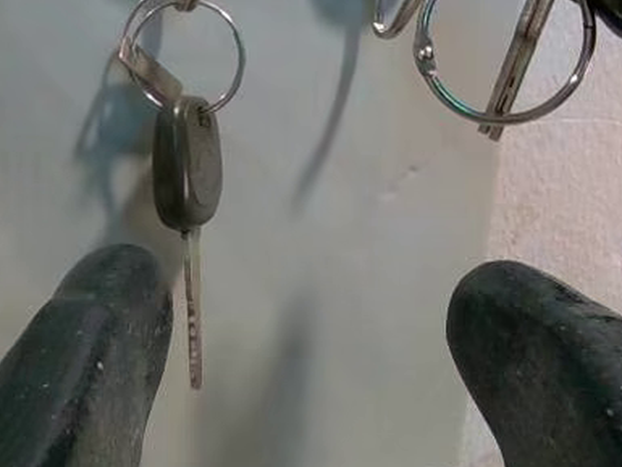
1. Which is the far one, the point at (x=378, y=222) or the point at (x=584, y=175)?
point at (x=584, y=175)
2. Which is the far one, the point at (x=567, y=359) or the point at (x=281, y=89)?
point at (x=281, y=89)
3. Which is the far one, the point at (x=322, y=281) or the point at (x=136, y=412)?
point at (x=322, y=281)
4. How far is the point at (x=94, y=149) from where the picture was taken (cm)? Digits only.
18.0
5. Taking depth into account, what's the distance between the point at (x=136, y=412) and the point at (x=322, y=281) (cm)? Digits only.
15.2
